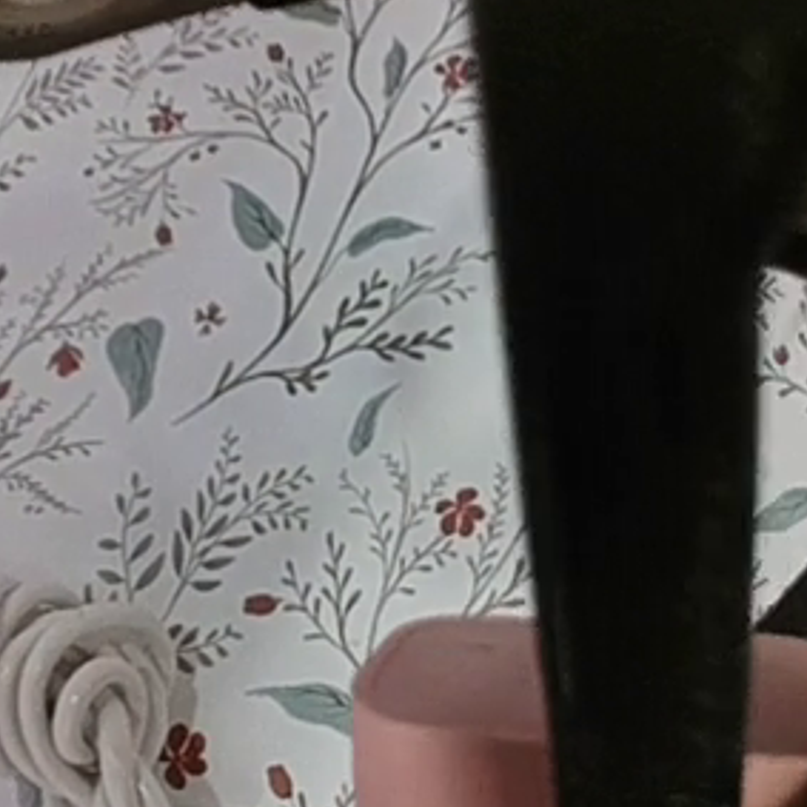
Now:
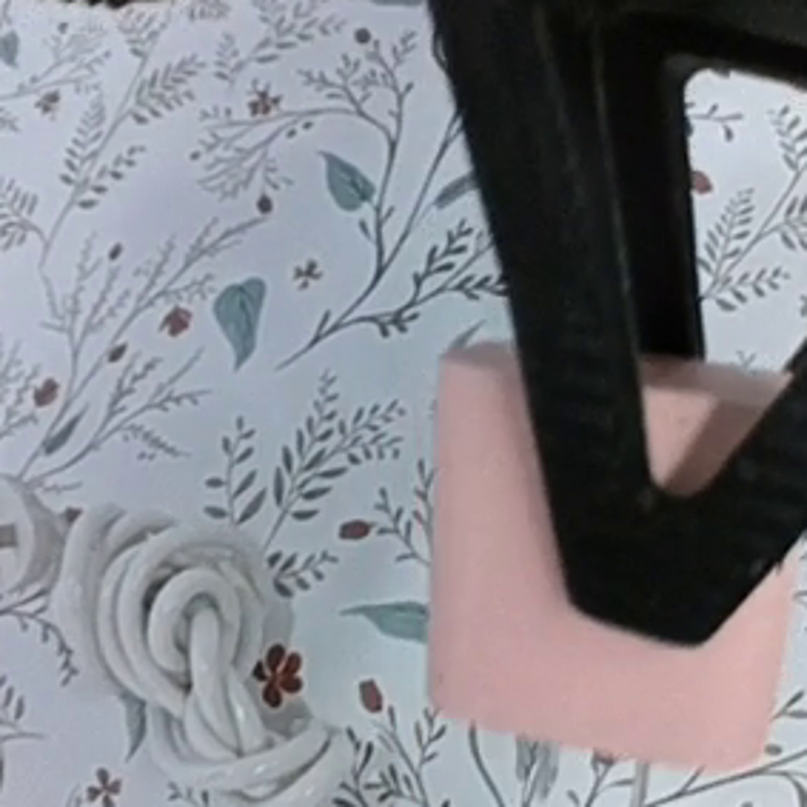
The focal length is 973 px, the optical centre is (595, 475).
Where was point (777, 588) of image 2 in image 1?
moved
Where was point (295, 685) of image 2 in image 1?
[199, 767]
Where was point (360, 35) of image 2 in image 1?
[273, 51]
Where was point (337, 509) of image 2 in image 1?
[241, 581]
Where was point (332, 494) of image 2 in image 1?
[235, 565]
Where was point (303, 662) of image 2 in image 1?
[207, 744]
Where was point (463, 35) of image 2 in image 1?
moved
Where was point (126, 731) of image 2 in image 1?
out of view
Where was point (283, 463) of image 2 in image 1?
[183, 527]
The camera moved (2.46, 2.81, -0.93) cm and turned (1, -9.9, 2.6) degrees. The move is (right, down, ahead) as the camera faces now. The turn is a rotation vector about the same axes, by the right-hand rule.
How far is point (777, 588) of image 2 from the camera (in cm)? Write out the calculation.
Same point in image 1: it moved, so can't triangulate
Depth ≈ 10.0 cm
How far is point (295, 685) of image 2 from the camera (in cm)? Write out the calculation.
Same point in image 1: (199, 767)
Lens distortion: too large to triangulate
Depth ≈ 26.6 cm
